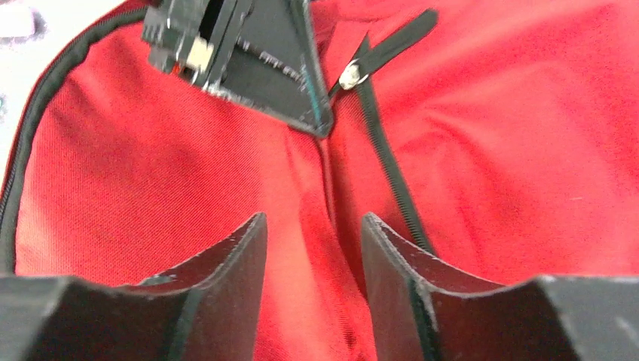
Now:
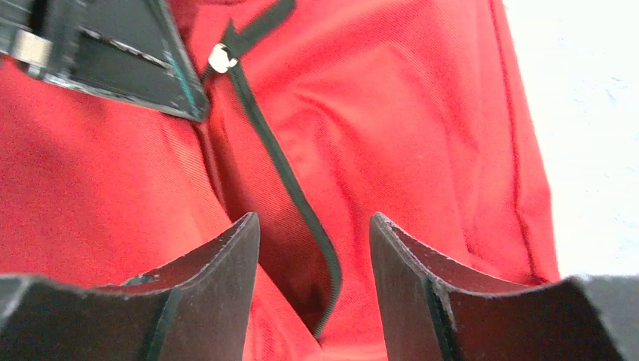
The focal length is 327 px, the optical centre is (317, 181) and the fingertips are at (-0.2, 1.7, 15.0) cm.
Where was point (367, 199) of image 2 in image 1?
[494, 235]
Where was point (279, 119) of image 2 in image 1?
[402, 141]
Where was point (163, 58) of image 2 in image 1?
[299, 72]
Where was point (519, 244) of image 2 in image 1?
out of view
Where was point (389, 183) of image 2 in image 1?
[525, 221]
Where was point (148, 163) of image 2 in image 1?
[268, 174]
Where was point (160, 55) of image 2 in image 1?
[297, 69]
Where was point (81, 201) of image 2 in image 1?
[205, 203]
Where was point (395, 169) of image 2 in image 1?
[534, 206]
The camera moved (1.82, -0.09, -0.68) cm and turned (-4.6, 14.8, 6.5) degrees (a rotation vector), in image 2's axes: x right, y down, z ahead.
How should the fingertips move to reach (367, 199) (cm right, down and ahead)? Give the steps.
Same point in image 1: (494, 235)
Lens distortion: small
With the camera's turn undone = (494, 235) rotated by (4.6, -14.8, -6.5) degrees = (398, 191)
Parallax in x = 398 - 367 = 31 px
Pixels from centre = 398 - 317 = 81 px
Depth = (focal length * move right - pixels from centre * move ahead) / parallax = (327 * 1.82 - 81 * (-0.68)) / 31 = (595.14 - (-55.08)) / 31 = 650.22 / 31 = 21.0 cm
Right of the camera = (x - centre x) * depth / focal length = (367 - 317) * 21.0 / 327 = 3.2 cm
Down from the camera = (y - centre y) * depth / focal length = (199 - 181) * 21.0 / 327 = 1.2 cm
Offset = (right, down, depth) - fingertips = (3.2, 1.2, 21.0) - (-0.2, 1.7, 15.0) = (3.4, -0.5, 6.0) cm
Between the fingers? no
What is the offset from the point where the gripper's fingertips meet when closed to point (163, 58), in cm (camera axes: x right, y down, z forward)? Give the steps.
Same point in image 1: (299, 72)
Lens distortion: too large to triangulate
Estimated depth: about 16.6 cm
Right of the camera = (x - centre x) * depth / focal length = (163 - 317) * 16.6 / 327 = -7.8 cm
Down from the camera = (y - centre y) * depth / focal length = (58 - 181) * 16.6 / 327 = -6.2 cm
Offset = (right, down, depth) - fingertips = (-7.8, -6.2, 16.6) - (-0.2, 1.7, 15.0) = (-7.6, -7.9, 1.6) cm
Between the fingers? no
